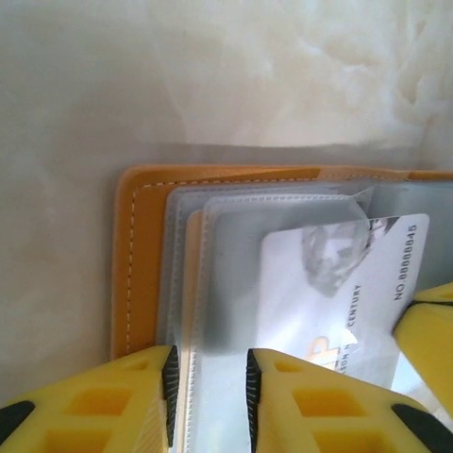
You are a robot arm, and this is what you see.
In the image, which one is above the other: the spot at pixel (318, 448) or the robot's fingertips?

The robot's fingertips

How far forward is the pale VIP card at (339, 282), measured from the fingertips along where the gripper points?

Roughly 21 millimetres

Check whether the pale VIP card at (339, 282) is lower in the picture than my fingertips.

No

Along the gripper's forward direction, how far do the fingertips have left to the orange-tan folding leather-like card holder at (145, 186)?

Roughly 6 millimetres

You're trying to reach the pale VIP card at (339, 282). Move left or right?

Right

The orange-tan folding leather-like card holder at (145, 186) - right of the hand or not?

No

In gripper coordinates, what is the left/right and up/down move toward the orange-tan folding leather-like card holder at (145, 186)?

Left 15 millimetres and up 45 millimetres

